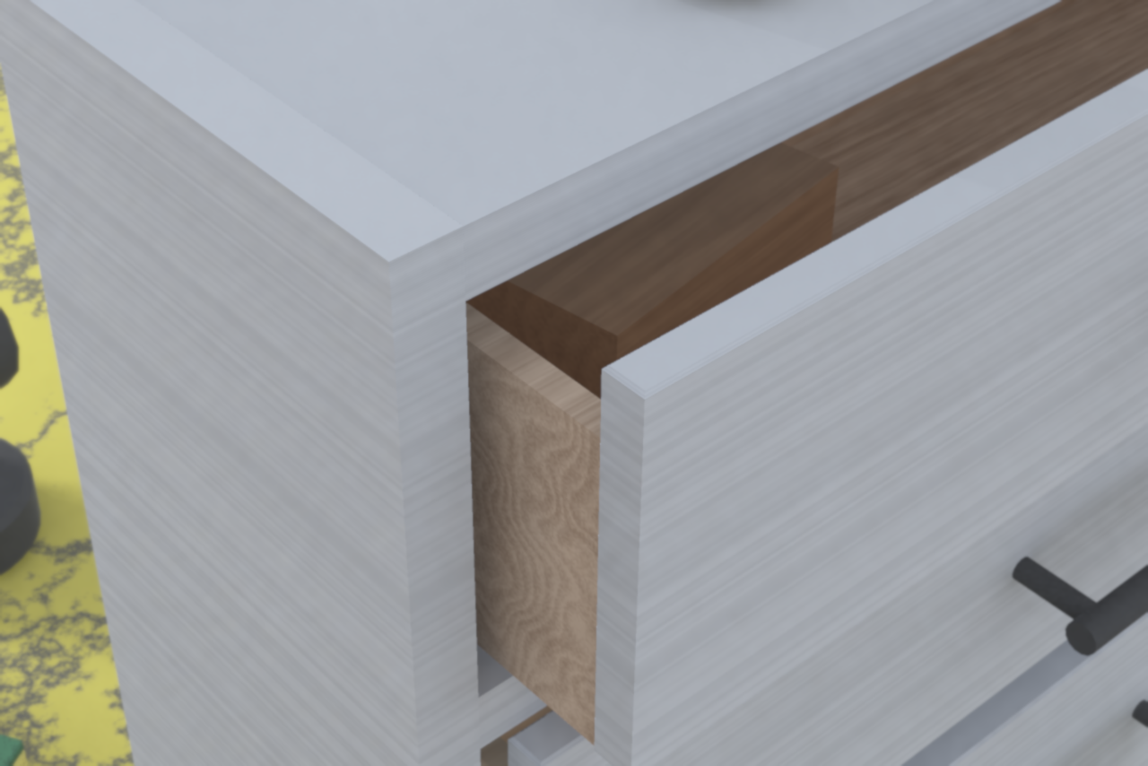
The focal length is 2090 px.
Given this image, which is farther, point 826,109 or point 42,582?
point 42,582

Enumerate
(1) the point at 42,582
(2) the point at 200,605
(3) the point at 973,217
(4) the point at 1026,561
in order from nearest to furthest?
1. (3) the point at 973,217
2. (2) the point at 200,605
3. (4) the point at 1026,561
4. (1) the point at 42,582

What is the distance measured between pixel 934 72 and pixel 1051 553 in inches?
6.58

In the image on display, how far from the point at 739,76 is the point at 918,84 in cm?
26.0

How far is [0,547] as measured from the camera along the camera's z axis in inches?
42.47

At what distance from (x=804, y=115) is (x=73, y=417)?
22.0cm

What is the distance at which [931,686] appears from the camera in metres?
0.62

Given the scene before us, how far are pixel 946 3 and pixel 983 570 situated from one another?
196 millimetres

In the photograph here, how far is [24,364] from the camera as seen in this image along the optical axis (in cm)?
123.1

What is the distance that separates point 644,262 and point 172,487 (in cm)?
13.3

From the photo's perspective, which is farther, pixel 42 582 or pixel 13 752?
pixel 42 582

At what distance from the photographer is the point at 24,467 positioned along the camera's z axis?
1.11 meters

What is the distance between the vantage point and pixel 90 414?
21.44 inches

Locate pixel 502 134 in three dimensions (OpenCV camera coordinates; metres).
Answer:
(-0.014, -0.050, 0.421)

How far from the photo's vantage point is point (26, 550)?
1.10 metres

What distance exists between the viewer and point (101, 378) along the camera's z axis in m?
0.53

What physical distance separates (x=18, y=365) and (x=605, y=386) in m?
0.72

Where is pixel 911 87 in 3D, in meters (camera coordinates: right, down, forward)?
(0.111, -0.097, 0.684)

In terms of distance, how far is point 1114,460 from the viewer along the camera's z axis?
0.63 m

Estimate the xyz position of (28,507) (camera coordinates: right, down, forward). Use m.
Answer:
(-0.286, 0.065, 1.094)

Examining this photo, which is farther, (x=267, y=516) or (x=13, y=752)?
(x=13, y=752)

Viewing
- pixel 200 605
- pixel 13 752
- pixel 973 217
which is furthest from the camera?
pixel 13 752

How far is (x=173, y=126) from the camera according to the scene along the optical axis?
1.418 ft
